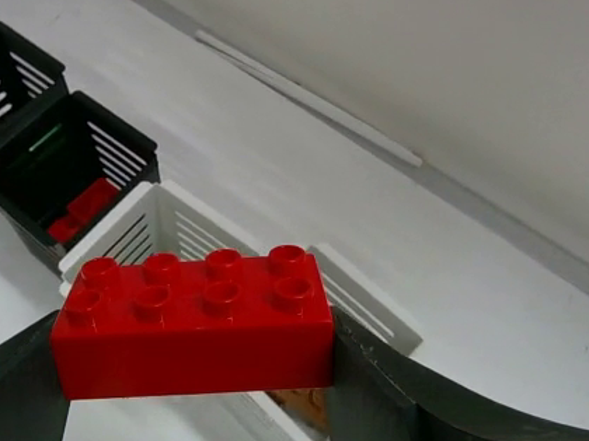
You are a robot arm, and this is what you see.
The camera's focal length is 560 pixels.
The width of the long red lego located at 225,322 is 3.5 cm.
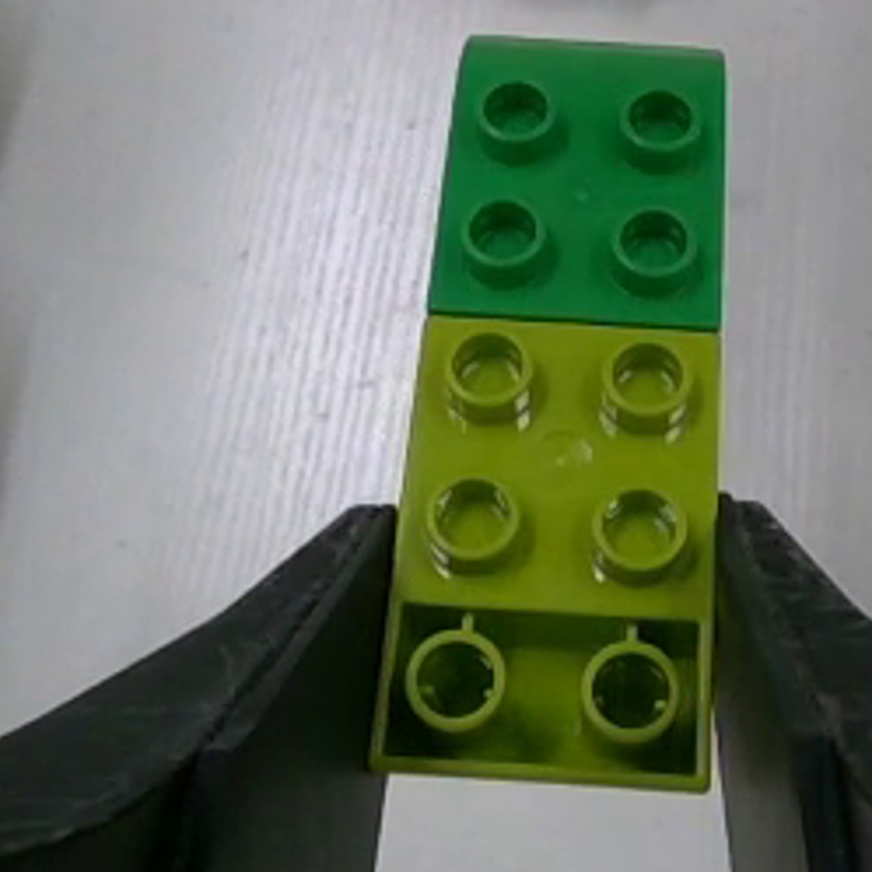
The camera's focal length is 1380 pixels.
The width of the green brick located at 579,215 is 3.0 cm.
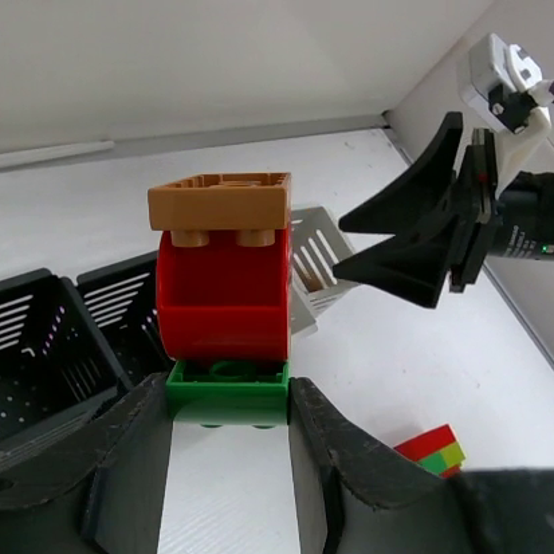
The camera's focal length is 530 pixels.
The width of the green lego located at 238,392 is 1.6 cm.
